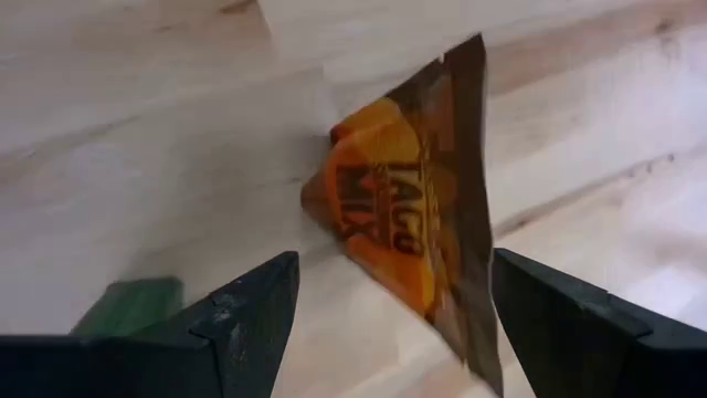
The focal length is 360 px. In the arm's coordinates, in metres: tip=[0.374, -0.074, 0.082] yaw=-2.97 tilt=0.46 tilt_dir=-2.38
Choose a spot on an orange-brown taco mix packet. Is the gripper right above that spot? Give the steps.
Orange-brown taco mix packet: at (410, 228)
Where the gripper would land: (329, 233)
Offset right in the image ≈ 0.010 m
Offset up in the image ≈ 0.010 m
Image right, in the arm's axes = (cos(yaw), sin(yaw)) = (cos(-2.97), sin(-2.97)) = (-0.985, -0.171)
Image up, in the arm's axes = (-sin(yaw), cos(yaw)) = (0.171, -0.985)
Move = offset right · image right + offset up · image up = 0.010 · (-0.985, -0.171) + 0.010 · (0.171, -0.985) = (-0.008, -0.012) m
Goal = tip + move = (0.374, -0.074) + (-0.008, -0.012) = (0.366, -0.086) m
Length of the move = √((-0.008)² + (-0.012)²) = 0.014 m
Lined up (within 0.02 m)? 0.014 < 0.02, so yes
